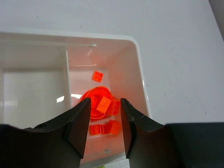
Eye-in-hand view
How far does the TCP still need to travel forward to reach the level of the small white rectangular plastic tray at (141, 73)? No need to be exact. About 4 cm.
Must the jaws be moved left so they line up with the small white rectangular plastic tray at (141, 73)? No.
